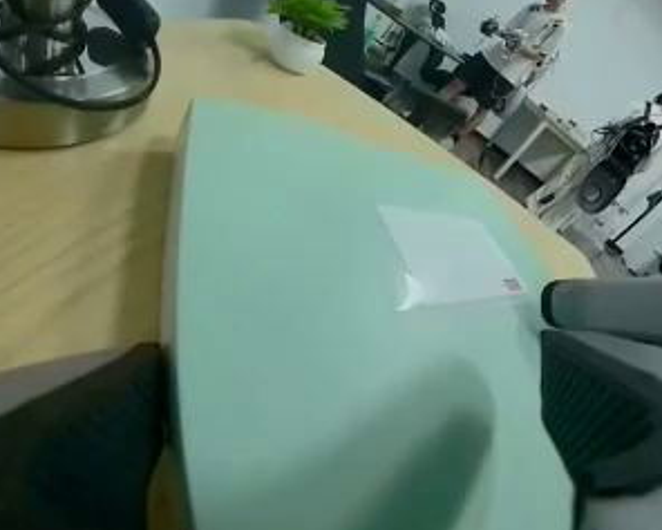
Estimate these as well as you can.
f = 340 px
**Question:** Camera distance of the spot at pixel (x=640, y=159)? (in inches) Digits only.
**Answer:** 70.1

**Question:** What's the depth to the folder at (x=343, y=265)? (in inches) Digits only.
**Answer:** 5.0

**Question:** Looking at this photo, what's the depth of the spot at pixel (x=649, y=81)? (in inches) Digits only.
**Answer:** 92.6

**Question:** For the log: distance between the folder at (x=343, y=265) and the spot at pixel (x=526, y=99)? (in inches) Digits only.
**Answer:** 144.2

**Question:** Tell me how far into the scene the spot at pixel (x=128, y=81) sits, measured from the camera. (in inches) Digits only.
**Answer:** 5.8

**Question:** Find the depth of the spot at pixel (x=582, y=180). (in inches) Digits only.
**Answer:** 82.0

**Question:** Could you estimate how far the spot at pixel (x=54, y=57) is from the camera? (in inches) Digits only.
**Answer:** 5.0

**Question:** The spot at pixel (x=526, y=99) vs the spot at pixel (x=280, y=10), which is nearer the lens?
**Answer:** spot at pixel (x=280, y=10)

